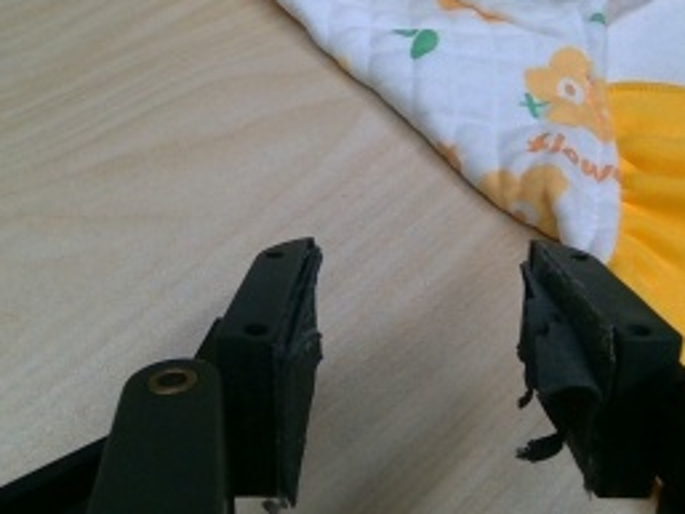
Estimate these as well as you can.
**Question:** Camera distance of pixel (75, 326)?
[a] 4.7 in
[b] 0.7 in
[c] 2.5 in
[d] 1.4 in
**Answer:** [a] 4.7 in

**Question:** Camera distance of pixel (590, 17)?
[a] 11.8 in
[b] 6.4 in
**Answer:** [b] 6.4 in

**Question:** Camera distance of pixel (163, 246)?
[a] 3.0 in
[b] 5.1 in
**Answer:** [b] 5.1 in

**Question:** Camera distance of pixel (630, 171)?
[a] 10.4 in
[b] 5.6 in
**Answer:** [b] 5.6 in

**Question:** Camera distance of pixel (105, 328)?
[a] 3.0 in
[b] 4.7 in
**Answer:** [b] 4.7 in

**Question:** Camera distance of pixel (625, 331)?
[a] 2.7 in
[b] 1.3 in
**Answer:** [a] 2.7 in

